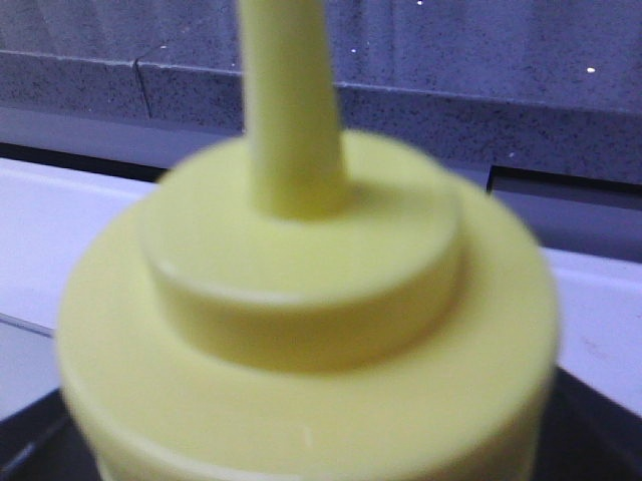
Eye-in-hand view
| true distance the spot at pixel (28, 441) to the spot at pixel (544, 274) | 0.076 m |
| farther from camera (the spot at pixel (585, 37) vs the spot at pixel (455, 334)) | the spot at pixel (585, 37) |
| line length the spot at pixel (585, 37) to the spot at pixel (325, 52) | 0.327 m |
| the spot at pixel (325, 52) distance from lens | 0.061 m |
